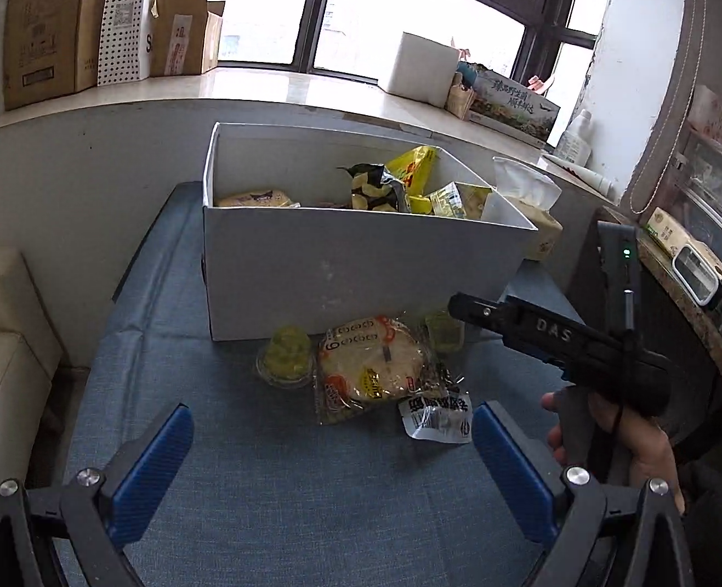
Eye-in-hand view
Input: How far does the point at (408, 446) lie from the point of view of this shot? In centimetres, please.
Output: 22.6 cm
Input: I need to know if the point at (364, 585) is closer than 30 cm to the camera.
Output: yep
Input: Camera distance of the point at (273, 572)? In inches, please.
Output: 5.5 in
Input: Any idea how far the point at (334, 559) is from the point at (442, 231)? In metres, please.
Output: 0.235 m
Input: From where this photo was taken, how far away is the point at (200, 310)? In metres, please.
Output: 0.270 m
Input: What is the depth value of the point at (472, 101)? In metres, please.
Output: 0.683 m
